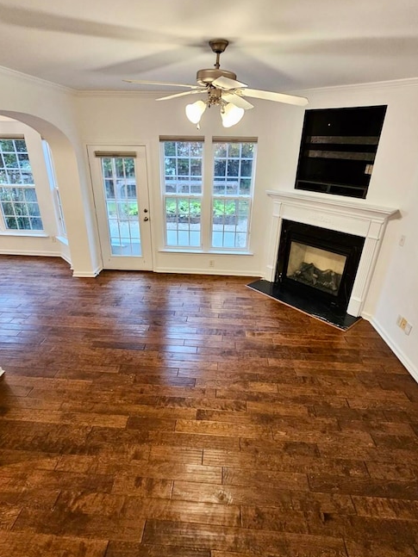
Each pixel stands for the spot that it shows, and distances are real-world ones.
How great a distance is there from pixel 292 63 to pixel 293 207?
1.83m

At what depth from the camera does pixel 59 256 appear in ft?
17.6

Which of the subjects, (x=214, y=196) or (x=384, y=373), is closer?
(x=384, y=373)

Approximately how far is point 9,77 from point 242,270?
353 cm

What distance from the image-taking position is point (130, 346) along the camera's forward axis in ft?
10.1

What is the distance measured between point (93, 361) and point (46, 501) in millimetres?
1237

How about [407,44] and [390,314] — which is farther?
[390,314]

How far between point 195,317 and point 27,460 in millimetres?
2085

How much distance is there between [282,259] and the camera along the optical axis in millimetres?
4373

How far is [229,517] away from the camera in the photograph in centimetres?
170

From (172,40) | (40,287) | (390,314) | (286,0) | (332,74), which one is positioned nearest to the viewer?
(286,0)

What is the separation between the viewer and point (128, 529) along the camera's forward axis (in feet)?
5.33

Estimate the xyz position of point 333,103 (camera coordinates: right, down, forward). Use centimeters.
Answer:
(140, -196, 340)

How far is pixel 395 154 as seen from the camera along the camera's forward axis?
10.2 ft

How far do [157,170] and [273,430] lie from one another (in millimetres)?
3553

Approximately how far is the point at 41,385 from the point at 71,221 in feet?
8.29

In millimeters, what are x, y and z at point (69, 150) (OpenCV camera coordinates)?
(-1836, -1685, 3908)

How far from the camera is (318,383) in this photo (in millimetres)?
2674

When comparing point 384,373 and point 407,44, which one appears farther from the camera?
point 384,373

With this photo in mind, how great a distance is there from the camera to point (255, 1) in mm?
1393

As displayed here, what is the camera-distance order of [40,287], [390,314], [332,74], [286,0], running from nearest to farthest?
[286,0]
[332,74]
[390,314]
[40,287]

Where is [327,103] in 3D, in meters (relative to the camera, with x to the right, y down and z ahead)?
(1.35, -1.98, 3.44)

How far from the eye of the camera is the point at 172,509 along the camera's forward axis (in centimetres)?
173
